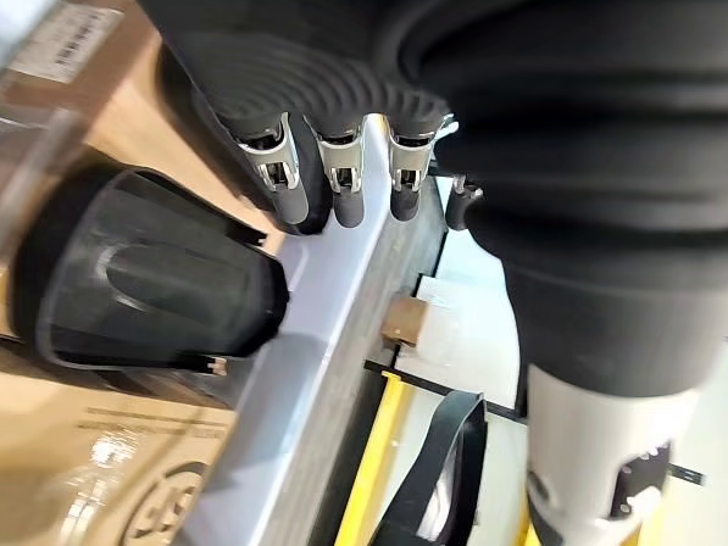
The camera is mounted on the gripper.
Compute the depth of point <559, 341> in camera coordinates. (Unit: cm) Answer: 6.3 centimeters
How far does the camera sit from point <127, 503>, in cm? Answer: 29.5 centimeters
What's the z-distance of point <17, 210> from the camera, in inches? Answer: 9.5 inches
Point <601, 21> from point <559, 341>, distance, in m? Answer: 0.044 meters
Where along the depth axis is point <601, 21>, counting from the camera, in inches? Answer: 1.6 inches
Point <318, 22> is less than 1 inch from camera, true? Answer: No
